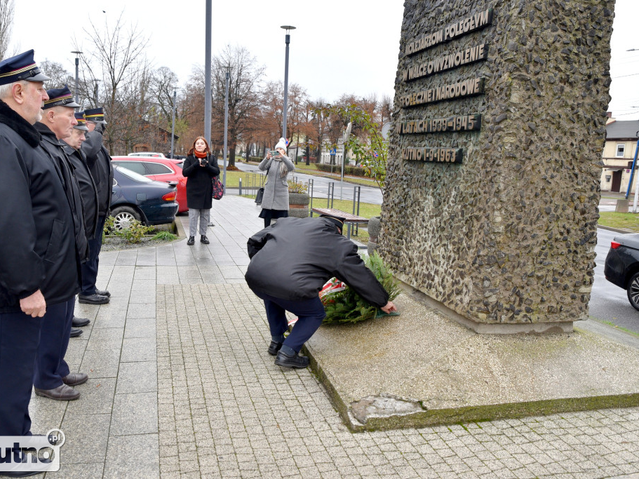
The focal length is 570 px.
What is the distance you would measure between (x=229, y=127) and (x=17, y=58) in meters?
58.2

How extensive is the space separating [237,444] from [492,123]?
9.74 ft

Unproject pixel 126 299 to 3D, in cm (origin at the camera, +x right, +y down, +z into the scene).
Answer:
(-218, 67, 636)

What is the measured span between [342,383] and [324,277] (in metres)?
0.76

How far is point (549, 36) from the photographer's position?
14.3ft

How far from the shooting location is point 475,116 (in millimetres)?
4509

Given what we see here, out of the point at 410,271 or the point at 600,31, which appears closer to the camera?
the point at 600,31

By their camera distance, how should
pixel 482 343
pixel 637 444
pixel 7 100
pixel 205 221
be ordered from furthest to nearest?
pixel 205 221 → pixel 482 343 → pixel 637 444 → pixel 7 100

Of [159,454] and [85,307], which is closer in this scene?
[159,454]

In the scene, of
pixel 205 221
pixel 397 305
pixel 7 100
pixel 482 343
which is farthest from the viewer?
pixel 205 221

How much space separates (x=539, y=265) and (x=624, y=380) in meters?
1.03

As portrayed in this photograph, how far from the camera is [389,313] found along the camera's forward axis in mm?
4959

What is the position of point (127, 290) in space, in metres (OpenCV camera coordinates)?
(-2.31, 0.62, 6.76)

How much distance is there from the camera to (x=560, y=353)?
14.6 feet

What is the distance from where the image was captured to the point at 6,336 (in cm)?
275

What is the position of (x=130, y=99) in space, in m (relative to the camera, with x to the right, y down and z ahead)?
(-8.11, -5.98, 24.10)

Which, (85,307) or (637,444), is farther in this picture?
(85,307)

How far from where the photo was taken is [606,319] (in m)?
7.89

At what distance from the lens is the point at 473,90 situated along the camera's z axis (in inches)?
179

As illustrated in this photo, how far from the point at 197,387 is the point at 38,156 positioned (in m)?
1.98

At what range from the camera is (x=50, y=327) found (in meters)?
3.58

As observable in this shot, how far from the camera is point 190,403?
149 inches

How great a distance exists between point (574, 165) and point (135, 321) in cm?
421
